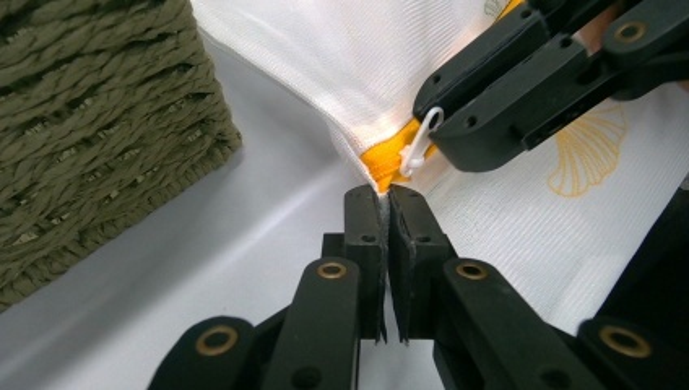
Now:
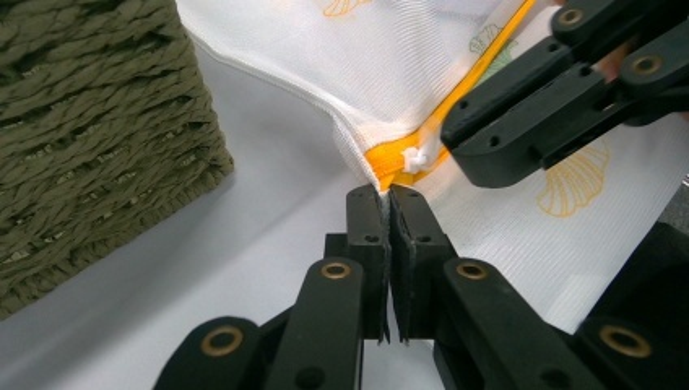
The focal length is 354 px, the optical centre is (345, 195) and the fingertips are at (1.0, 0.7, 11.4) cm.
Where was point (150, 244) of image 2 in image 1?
[160, 222]
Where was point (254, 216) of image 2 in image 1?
[265, 192]
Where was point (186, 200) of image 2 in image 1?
[194, 178]
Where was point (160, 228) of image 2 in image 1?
[169, 206]
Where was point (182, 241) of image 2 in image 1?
[193, 219]
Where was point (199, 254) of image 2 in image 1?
[211, 232]
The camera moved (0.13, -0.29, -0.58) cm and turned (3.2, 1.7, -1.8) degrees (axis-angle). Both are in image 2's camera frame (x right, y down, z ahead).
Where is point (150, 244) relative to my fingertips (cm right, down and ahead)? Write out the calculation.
Match in image 1: (160, 222)
Lens distortion: small
Without the rotation = (160, 222) rotated by (-3.2, -1.7, 1.8) degrees = (144, 236)
Parallax in y = 236 - 244 = -8 px, too small to triangulate
Estimated depth ~ 12.0 cm
Right of the camera = (x - centre x) * depth / focal length = (150 - 345) * 12.0 / 354 = -6.6 cm
Down from the camera = (y - centre y) * depth / focal length = (244 - 195) * 12.0 / 354 = 1.7 cm
Offset = (right, down, depth) - fingertips = (-6.6, 1.7, 12.0) - (1.0, 0.7, 11.4) = (-7.6, 1.0, 0.6) cm
If I closed now, would that point be between the fingertips? no
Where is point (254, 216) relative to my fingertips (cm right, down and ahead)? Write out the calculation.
Match in image 1: (265, 192)
Lens distortion: small
Without the rotation = (265, 192) rotated by (-3.2, -1.7, 1.8) degrees = (254, 209)
Parallax in y = 209 - 216 = -7 px, too small to triangulate
Estimated depth ~ 12.8 cm
Right of the camera = (x - centre x) * depth / focal length = (254 - 345) * 12.8 / 354 = -3.3 cm
Down from the camera = (y - centre y) * depth / focal length = (216 - 195) * 12.8 / 354 = 0.8 cm
Offset = (right, down, depth) - fingertips = (-3.3, 0.8, 12.8) - (1.0, 0.7, 11.4) = (-4.3, 0.1, 1.4) cm
If I closed now, would that point be between the fingertips? maybe
